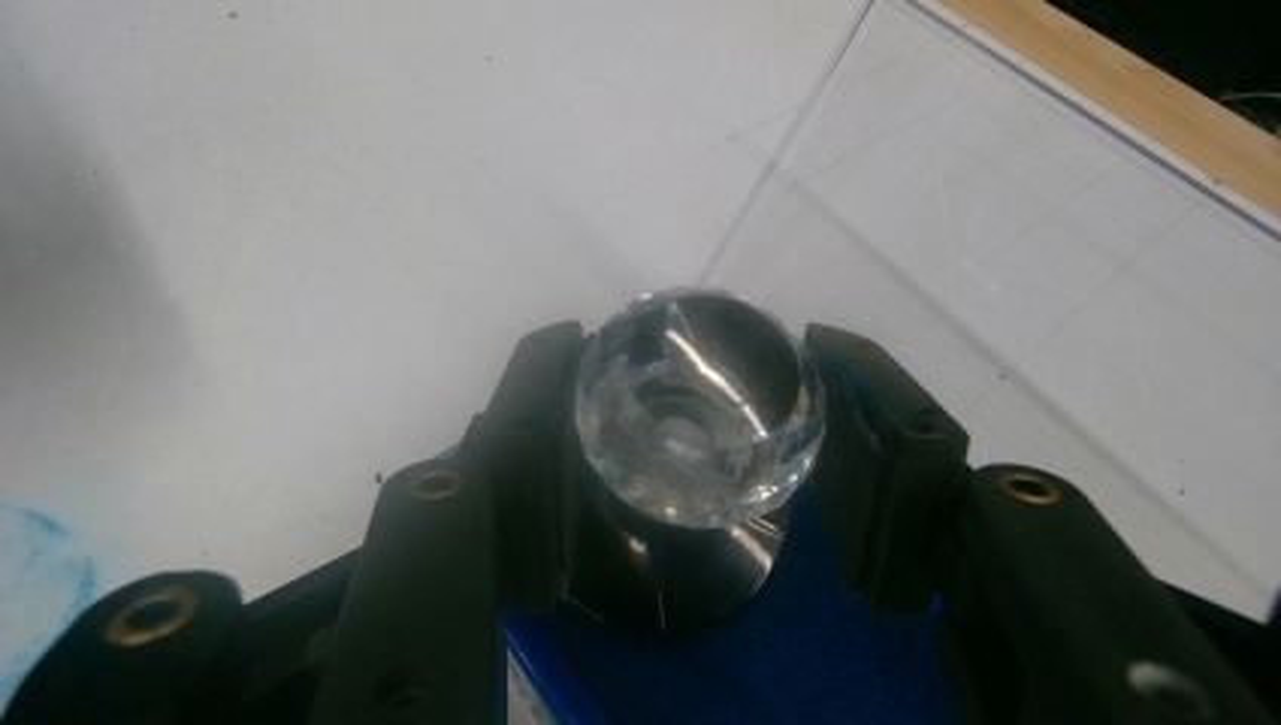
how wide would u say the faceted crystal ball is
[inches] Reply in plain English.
The faceted crystal ball has a width of 1.3 inches.
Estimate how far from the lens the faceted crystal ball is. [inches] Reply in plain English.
The camera is separated from the faceted crystal ball by 3.4 inches.
